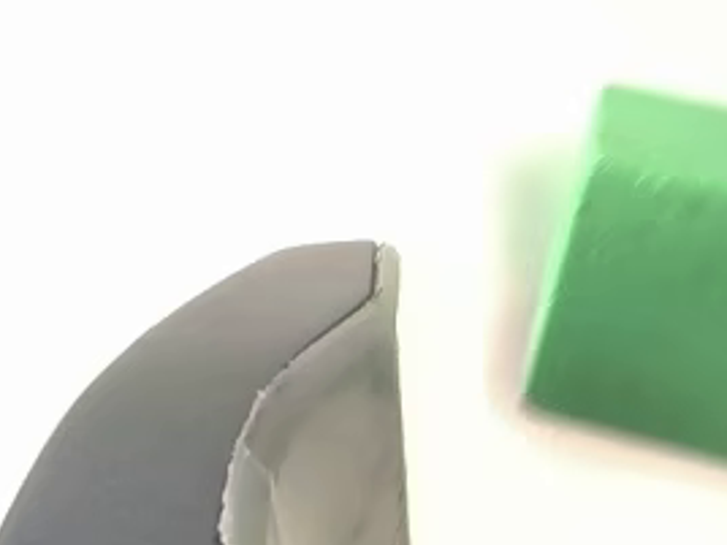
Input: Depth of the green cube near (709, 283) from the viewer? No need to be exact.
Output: Around 142 millimeters.
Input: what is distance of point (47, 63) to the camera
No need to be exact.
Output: 194 millimeters or so.
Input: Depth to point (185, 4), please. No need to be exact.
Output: Depth: 183 millimeters.
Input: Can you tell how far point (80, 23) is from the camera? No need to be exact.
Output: The camera is 189 millimeters from point (80, 23).
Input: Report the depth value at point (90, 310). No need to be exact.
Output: About 214 millimeters.
